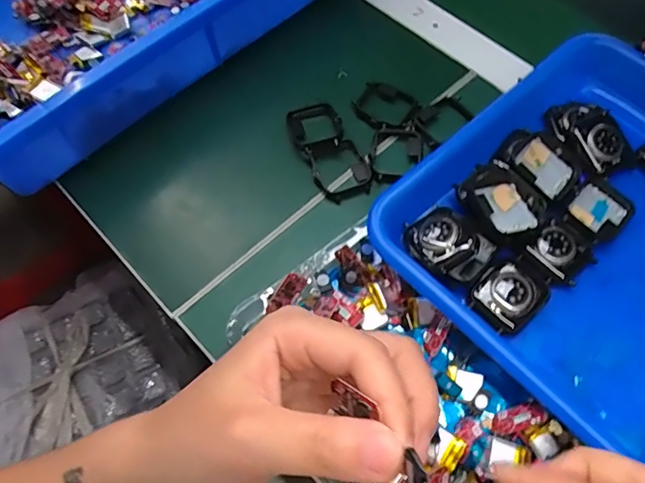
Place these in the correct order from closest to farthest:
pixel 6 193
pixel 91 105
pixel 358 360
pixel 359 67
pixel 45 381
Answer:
pixel 358 360, pixel 91 105, pixel 359 67, pixel 45 381, pixel 6 193

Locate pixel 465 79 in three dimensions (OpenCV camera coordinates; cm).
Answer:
(11.5, -13.0, 38.5)

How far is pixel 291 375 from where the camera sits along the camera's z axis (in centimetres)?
19.5

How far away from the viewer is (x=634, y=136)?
348 millimetres

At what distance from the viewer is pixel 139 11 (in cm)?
43.6

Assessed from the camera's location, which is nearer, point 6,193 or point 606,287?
point 606,287

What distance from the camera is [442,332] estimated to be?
0.912ft

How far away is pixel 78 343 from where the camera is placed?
90.0 centimetres

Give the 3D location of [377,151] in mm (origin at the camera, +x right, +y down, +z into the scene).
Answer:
(40, -66, 357)

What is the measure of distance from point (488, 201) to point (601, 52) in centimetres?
15.2

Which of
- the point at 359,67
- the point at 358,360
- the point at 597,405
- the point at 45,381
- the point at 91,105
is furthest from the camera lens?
the point at 45,381

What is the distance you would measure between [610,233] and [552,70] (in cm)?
12.3

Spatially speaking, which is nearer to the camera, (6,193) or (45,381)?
(45,381)

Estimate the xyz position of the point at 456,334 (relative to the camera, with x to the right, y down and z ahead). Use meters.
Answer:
(0.078, 0.054, 0.278)

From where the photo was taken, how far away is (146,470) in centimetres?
18.5

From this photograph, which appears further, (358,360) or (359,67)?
(359,67)

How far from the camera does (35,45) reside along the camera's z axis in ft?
1.37

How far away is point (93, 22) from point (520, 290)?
0.40 m

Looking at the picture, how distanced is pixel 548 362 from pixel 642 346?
0.06m

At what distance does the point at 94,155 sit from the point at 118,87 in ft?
0.22

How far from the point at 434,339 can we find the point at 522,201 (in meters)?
0.10

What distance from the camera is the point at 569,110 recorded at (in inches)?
13.08

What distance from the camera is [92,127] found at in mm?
351
